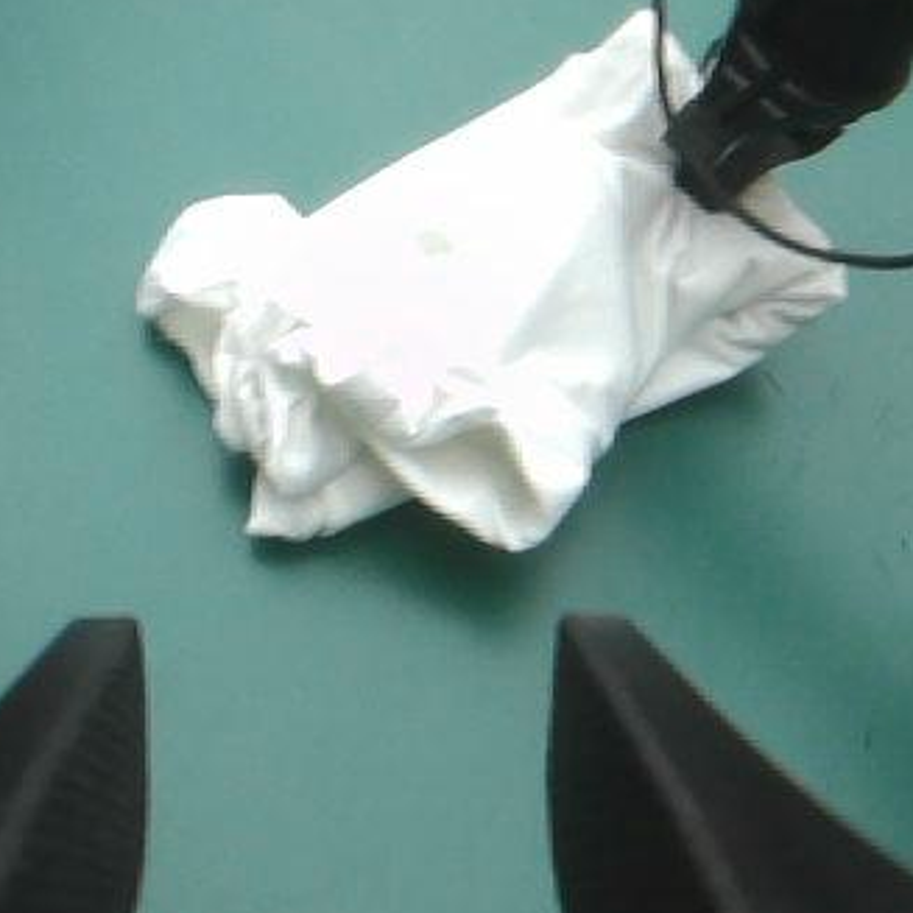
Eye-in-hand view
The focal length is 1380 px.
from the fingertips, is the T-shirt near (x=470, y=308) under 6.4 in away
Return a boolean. false
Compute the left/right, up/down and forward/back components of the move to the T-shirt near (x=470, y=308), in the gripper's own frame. right 1.8 in, down 3.6 in and forward 14.6 in
